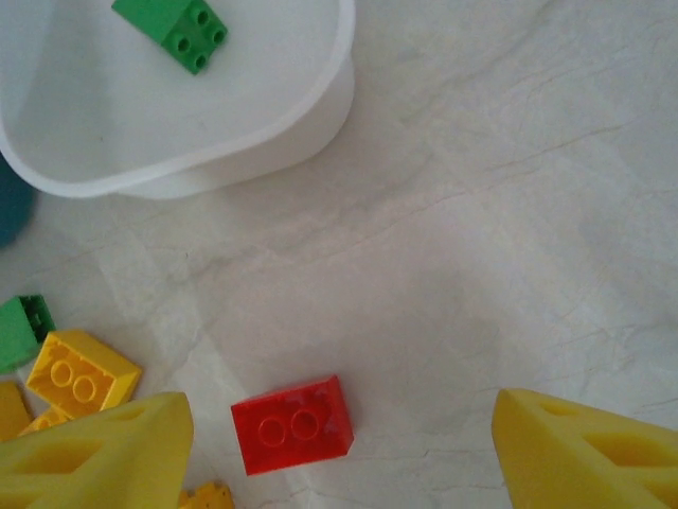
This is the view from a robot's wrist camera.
<question>If this photo were flipped top to bottom, would the yellow lego at pixel (78, 373) appear to the left or right of the red lego at pixel (291, 424)?</question>
<answer>Left</answer>
<question>If a robot that mixes up left and right were told to grab the one on the left in this view, which of the red lego at pixel (291, 424) or the yellow lego at pixel (78, 373) would it grab?</question>
<answer>The red lego</answer>
